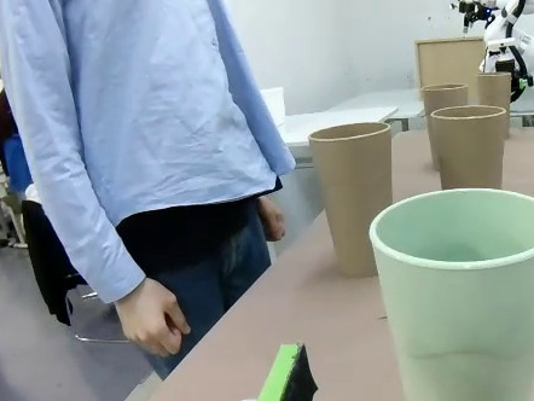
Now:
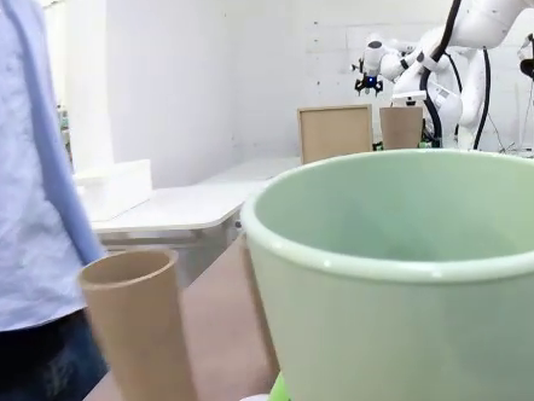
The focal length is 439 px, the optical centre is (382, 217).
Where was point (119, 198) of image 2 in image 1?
hidden
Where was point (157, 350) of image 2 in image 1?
[374, 191]
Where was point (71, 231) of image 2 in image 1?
[253, 128]
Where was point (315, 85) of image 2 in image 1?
[427, 20]
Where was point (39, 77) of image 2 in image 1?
[222, 0]
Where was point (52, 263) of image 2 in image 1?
[242, 152]
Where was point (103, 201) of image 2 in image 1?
hidden
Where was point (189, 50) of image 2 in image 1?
out of view
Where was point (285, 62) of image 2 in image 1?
out of view
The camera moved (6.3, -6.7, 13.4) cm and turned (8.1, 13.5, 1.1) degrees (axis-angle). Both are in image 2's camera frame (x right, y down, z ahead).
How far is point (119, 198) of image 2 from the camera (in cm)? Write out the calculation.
Match in image 1: hidden, so can't triangulate
Estimated depth ≈ 131.1 cm
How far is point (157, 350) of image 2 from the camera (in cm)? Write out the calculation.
Match in image 1: (374, 191)
Lens distortion: too large to triangulate
Estimated depth ≈ 30.0 cm
